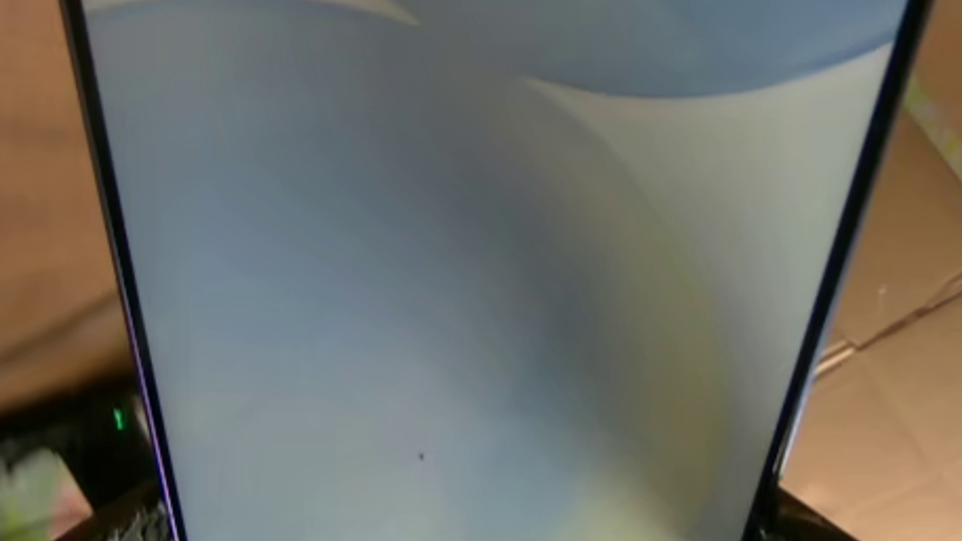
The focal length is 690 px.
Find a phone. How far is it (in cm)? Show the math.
Location: (487, 114)
Endpoints: (118, 268), (843, 268)
Size in pixels = 843 - 118 = 725 px
Actual size ≈ 7.4 cm
Depth = focal length · actual size / size in pixels = 690 · 7.4 / 725 = 7.0 cm
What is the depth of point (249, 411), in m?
0.077
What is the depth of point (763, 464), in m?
0.080
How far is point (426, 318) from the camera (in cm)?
7.3
